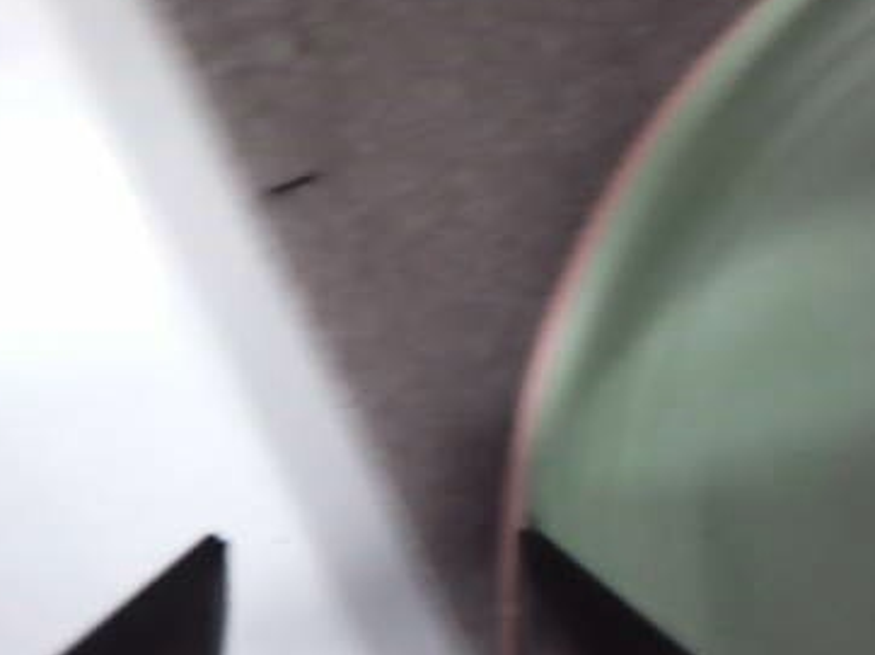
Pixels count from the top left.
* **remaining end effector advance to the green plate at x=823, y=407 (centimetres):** 4.5
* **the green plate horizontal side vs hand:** right
